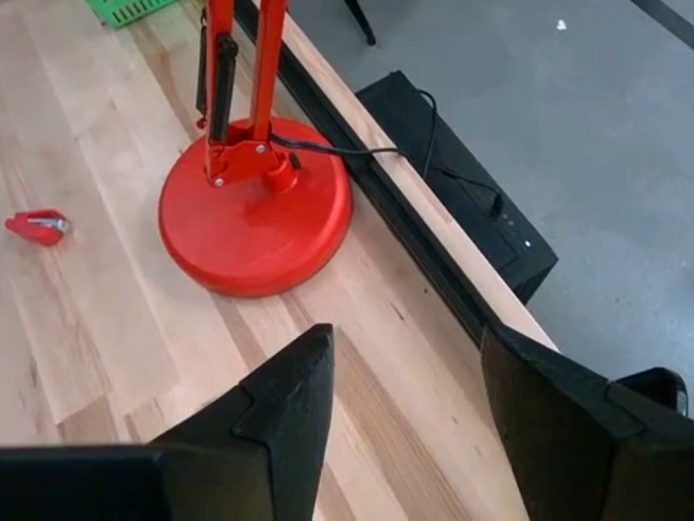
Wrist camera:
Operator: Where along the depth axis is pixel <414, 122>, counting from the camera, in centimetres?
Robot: 81.2
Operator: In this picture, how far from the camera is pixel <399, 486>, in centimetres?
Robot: 28.9
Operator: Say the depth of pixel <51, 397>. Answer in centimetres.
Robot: 34.3
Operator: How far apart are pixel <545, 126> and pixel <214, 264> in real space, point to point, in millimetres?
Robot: 1284
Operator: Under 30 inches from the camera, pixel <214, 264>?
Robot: Yes
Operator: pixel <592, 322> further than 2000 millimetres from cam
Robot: No
